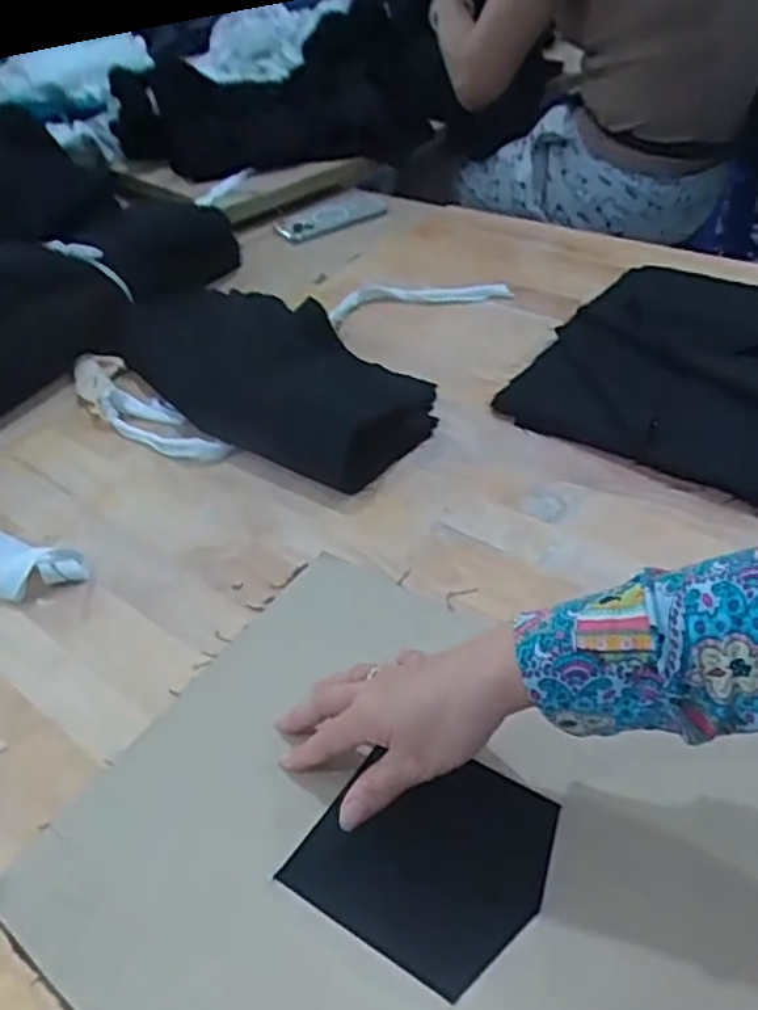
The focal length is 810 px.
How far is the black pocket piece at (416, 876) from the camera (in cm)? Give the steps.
Opposite edges: (342, 788), (529, 922)
Real size ≈ 12.3 cm
Size in the image = √((529 - 342)² + (922 - 788)²) = 230 px
Depth = focal length · real size / size in the image = 810 · 12.3 / 230 = 43.3 cm
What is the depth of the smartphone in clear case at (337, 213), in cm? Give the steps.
Opposite edges: (276, 232), (384, 198)
Real size ≈ 17.2 cm
Size in the image = √((384 - 276)² + (232 - 198)²) = 113 px
Depth = focal length · real size / size in the image = 810 · 17.2 / 113 = 123.3 cm
